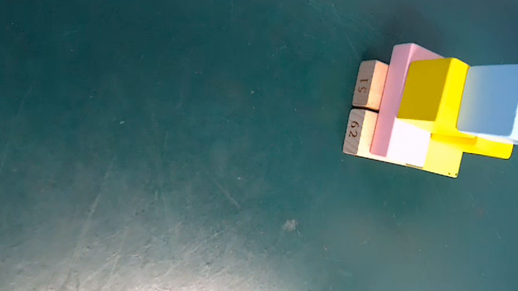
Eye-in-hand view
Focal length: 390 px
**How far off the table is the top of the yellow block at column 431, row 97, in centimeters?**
5.8 cm.

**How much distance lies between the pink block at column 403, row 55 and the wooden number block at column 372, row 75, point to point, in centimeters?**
1.9 cm.

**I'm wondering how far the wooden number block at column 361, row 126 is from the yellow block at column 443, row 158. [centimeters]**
5.3 cm.

